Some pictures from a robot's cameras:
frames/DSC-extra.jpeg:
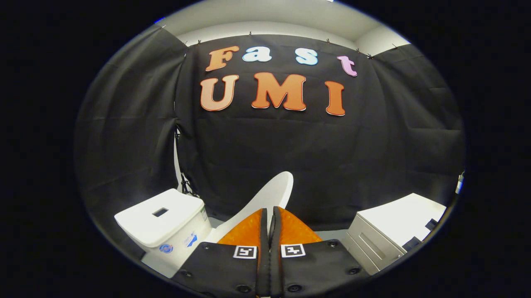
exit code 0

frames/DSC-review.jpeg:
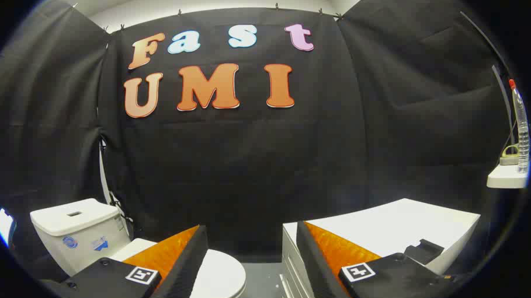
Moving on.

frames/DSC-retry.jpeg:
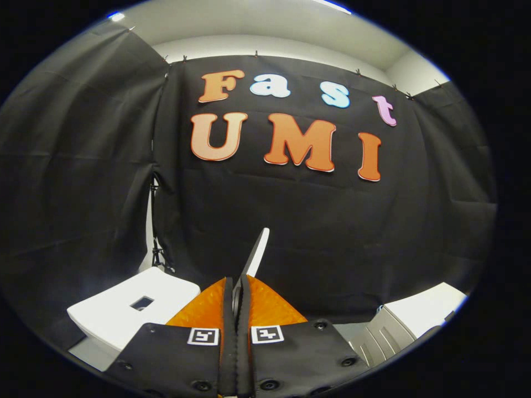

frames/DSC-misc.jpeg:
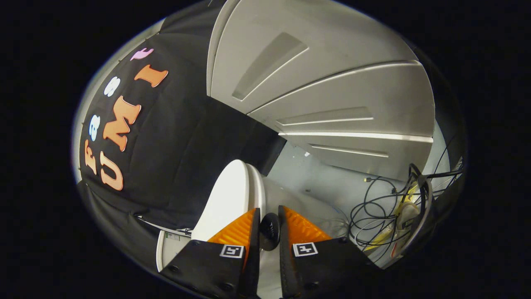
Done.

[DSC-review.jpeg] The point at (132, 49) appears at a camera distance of 105 centimeters.
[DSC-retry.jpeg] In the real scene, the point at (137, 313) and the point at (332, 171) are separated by 108 centimeters, point to point.
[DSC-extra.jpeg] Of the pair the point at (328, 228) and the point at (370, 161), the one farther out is the point at (328, 228).
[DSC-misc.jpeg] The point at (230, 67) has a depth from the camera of 14 centimeters.
